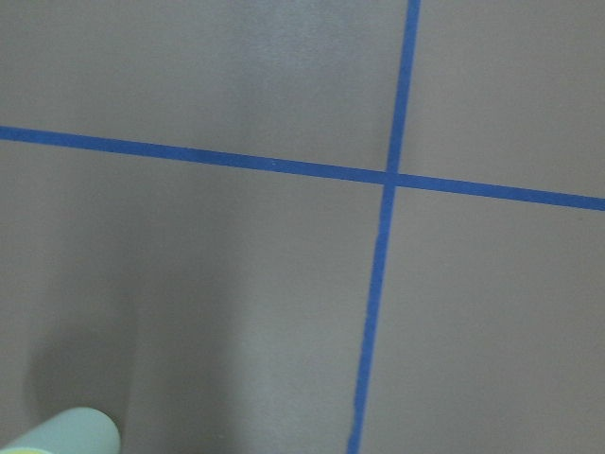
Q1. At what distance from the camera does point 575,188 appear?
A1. 359 mm.

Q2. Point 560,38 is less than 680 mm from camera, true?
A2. Yes.

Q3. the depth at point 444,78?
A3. 349 mm.

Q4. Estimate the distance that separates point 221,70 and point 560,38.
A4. 276 mm.

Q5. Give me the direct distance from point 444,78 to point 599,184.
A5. 157 mm.

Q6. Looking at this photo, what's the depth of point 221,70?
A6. 336 mm.

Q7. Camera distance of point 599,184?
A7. 361 mm.

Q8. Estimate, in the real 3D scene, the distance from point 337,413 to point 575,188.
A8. 267 mm.

